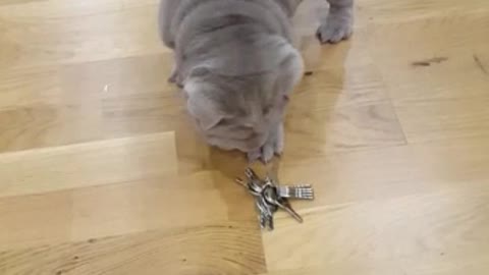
Is the silver key located at (279,202) or the set of keys located at (273,197) the larger object? Answer in a sentence. In actual size, the bigger of the silver key located at (279,202) and the set of keys located at (273,197) is the set of keys.
The silver key located at (279,202) is how far from the camera? Answer in a sentence. The silver key located at (279,202) is at a depth of 1.26 metres.
Distance between the key located at (295,191) and the set of keys located at (273,197) please
Answer in a sentence. The distance separating the key located at (295,191) and the set of keys located at (273,197) is roughly 0.03 metres.
